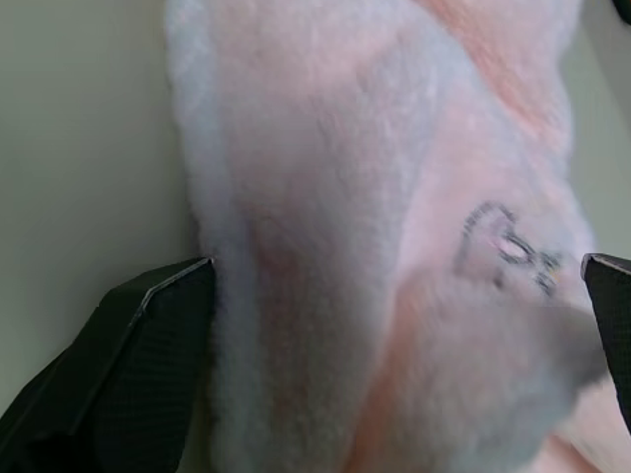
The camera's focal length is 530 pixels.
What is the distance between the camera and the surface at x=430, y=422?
Approximately 8.1 centimeters.
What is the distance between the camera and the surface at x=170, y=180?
Approximately 9.7 centimeters.
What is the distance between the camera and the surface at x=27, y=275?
Approximately 8.1 centimeters.
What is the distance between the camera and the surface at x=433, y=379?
Approximately 8.5 centimeters.
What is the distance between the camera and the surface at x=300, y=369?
Approximately 8.7 centimeters.
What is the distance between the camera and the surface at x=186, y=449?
Approximately 8.5 centimeters.
